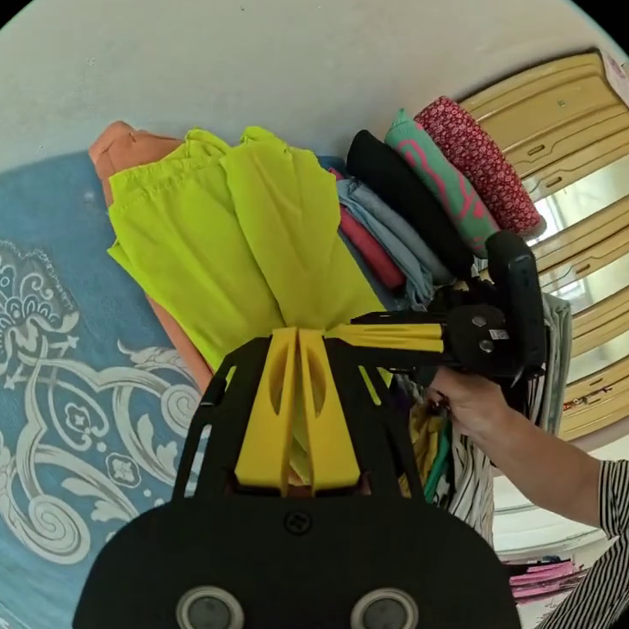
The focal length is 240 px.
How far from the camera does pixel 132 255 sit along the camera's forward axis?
14.8 centimetres

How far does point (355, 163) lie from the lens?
544mm

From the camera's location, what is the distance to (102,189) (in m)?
0.188

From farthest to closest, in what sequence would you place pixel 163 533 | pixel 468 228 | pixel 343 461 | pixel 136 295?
pixel 468 228 > pixel 136 295 > pixel 343 461 > pixel 163 533

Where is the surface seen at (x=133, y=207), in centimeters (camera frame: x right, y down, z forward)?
(-14.2, -9.0, 15.1)

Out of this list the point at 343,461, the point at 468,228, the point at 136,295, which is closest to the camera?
the point at 343,461

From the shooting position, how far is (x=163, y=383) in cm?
18.7

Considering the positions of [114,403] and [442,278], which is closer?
[114,403]

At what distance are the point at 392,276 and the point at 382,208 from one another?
169 mm

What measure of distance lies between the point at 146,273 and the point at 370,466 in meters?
0.186

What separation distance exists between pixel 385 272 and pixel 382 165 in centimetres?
26.0

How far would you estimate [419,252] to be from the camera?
590 millimetres

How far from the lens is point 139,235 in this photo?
0.153m

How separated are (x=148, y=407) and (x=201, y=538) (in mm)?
181

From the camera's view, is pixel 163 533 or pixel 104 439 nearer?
pixel 163 533

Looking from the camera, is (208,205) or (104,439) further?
(208,205)

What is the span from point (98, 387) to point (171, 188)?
0.590 ft

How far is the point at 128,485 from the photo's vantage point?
0.127m

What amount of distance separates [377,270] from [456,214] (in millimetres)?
239

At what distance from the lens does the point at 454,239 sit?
538 millimetres

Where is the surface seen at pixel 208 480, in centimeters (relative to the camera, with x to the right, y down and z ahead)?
(-2.9, 4.6, 5.4)

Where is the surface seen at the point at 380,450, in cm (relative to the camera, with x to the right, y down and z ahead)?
(2.1, 4.1, 6.6)

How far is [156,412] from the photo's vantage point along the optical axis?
0.172m
